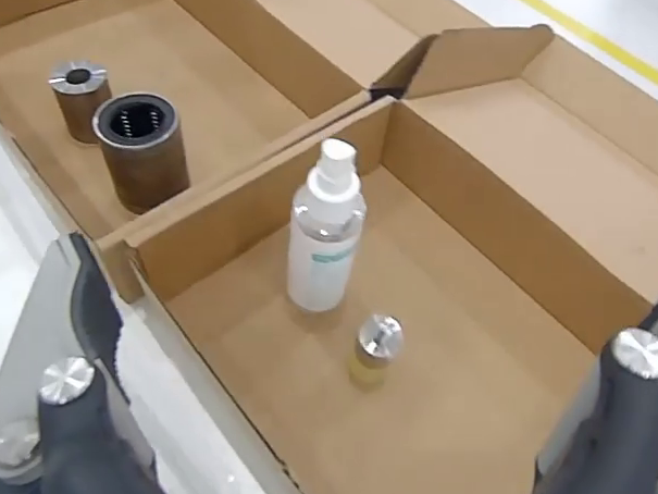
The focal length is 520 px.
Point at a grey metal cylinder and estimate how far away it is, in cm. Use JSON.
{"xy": [136, 126], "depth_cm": 34.8}
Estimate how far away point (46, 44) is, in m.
0.453
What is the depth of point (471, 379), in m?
0.333
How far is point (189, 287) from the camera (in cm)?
34.1
